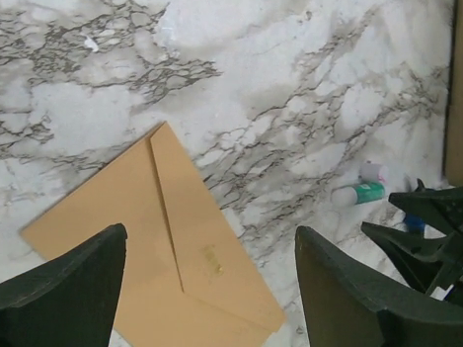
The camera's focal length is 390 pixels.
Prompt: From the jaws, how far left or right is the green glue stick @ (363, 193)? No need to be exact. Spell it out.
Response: six inches to the right

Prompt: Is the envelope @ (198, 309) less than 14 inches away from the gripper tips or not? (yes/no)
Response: yes

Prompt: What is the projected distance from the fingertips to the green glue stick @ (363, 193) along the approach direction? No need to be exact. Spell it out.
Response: six inches

